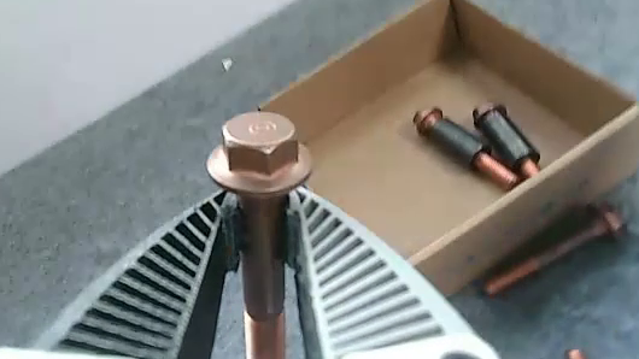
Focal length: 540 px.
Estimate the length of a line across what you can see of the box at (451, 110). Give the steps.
Physical span ≈ 15.9 cm
Endpoints: (393, 21), (533, 233)
Apparent span = √((533 − 393)² + (233 − 21)²) = 254 px
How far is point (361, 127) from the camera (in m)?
0.38
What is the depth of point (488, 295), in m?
0.28
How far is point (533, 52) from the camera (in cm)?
31.3
